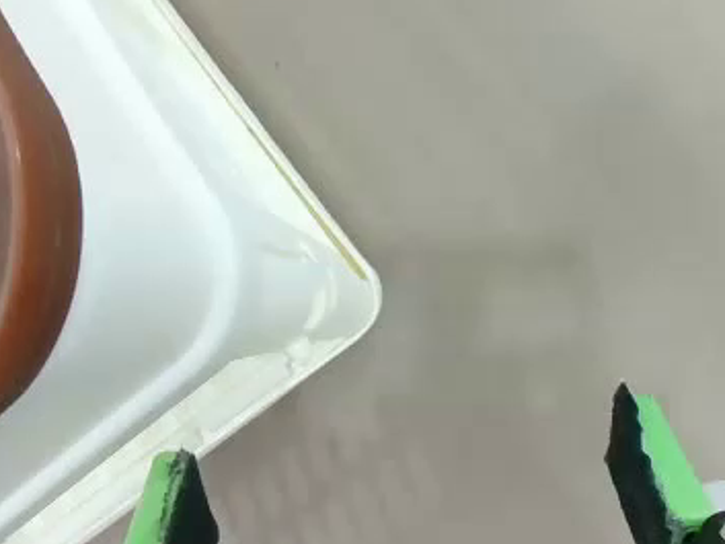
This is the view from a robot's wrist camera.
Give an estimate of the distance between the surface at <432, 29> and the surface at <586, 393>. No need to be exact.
5 inches
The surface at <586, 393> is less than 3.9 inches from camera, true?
no
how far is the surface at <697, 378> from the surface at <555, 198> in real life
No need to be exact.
3 inches
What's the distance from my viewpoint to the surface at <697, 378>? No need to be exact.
9 inches
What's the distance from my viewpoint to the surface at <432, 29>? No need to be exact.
10 inches
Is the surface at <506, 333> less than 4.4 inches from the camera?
no
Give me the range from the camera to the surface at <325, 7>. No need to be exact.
10 inches
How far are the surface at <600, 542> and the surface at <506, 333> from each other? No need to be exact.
3 inches
